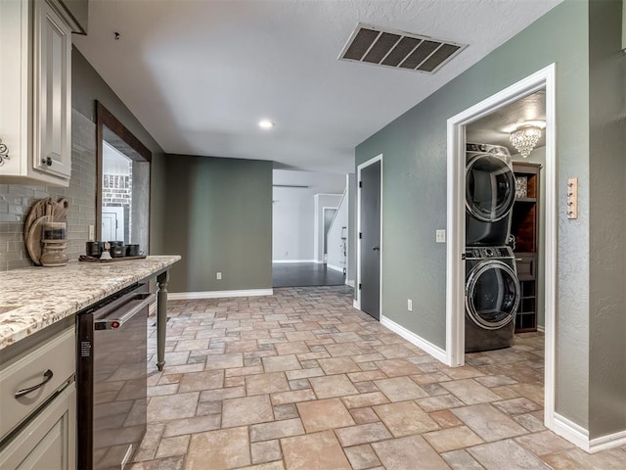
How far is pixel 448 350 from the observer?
2.57 metres

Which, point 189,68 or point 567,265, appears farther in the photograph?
point 189,68

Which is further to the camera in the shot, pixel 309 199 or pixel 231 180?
pixel 309 199

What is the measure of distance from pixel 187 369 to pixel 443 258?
7.49ft

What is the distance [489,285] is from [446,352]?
788 mm

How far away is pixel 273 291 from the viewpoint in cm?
561

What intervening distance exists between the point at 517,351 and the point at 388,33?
115 inches

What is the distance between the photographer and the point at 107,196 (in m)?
4.51

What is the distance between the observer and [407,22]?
6.01 feet

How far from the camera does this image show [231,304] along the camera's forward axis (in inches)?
185

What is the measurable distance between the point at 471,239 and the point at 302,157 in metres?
3.06

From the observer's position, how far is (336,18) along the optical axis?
180 centimetres

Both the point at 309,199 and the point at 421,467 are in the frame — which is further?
the point at 309,199

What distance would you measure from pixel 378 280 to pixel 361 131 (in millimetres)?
1852

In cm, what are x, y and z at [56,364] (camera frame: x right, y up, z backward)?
(-72, -36, -87)

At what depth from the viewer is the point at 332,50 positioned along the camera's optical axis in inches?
83.1

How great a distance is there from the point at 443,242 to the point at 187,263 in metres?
3.95

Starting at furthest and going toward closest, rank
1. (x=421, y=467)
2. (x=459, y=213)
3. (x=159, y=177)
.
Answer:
1. (x=159, y=177)
2. (x=459, y=213)
3. (x=421, y=467)

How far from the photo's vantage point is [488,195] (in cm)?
293

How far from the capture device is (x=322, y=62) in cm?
226

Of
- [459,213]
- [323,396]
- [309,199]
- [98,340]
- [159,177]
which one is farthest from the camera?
[309,199]

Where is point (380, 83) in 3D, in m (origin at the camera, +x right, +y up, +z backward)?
(0.57, 1.26, -2.59)

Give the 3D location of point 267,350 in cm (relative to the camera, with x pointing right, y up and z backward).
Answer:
(-42, -106, -288)
